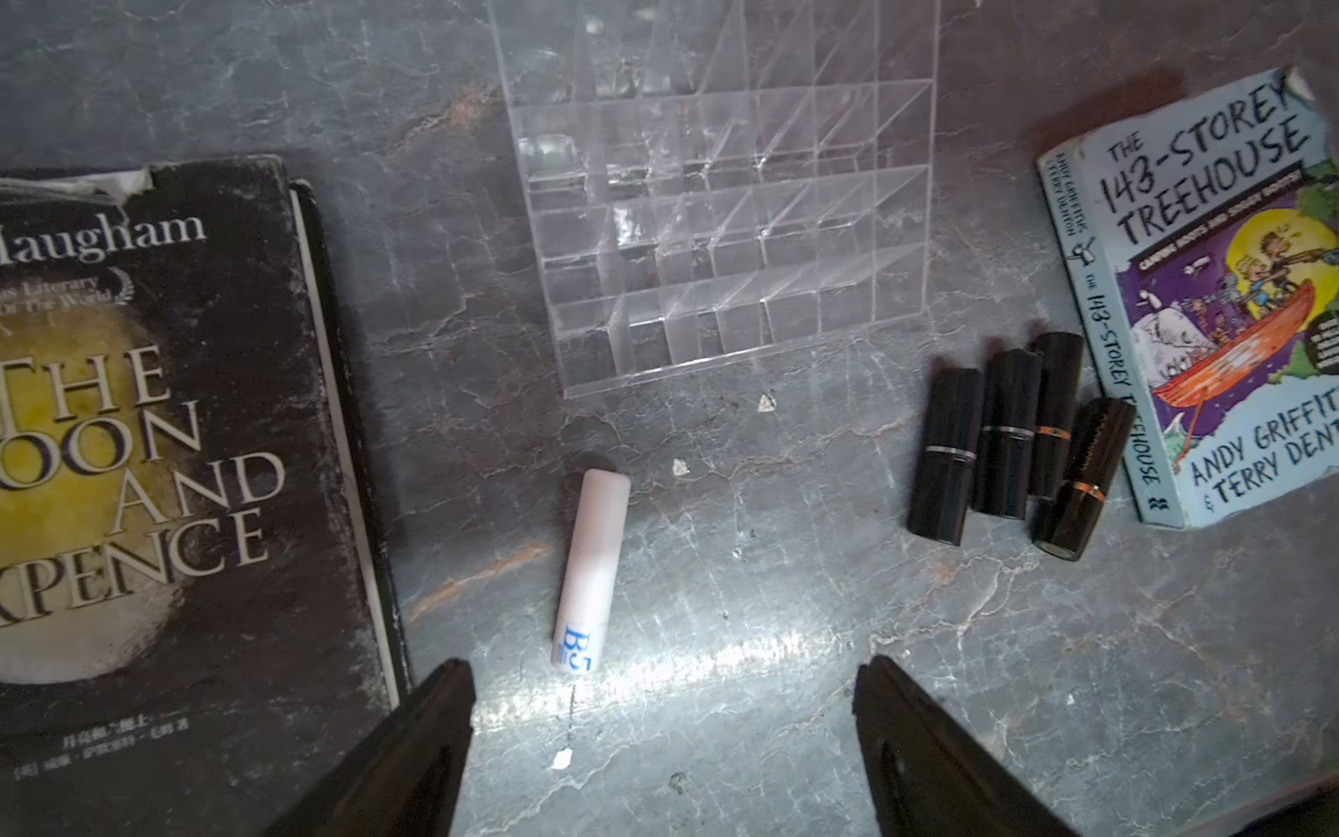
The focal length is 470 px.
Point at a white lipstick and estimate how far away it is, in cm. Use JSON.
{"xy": [591, 573], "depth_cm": 17.4}
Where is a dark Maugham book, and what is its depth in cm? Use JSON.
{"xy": [144, 434], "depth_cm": 14.3}
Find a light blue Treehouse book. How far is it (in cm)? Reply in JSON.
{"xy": [1218, 291], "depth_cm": 24.2}
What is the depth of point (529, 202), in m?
0.192
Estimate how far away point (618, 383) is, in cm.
19.6
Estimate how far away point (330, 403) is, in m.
0.155
